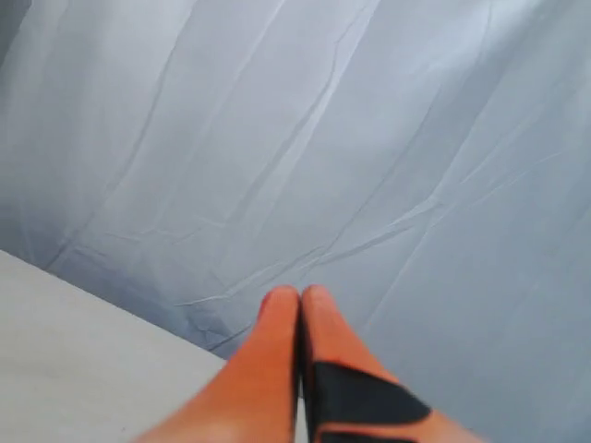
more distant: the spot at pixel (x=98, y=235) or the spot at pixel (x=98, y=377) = The spot at pixel (x=98, y=235)
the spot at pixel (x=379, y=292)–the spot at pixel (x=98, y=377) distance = 47.3cm
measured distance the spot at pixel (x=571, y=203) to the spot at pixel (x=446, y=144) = 26.5cm
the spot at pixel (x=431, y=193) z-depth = 77.9cm
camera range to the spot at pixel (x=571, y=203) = 82.1cm
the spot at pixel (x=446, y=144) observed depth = 76.5cm
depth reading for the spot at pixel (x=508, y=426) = 89.2cm
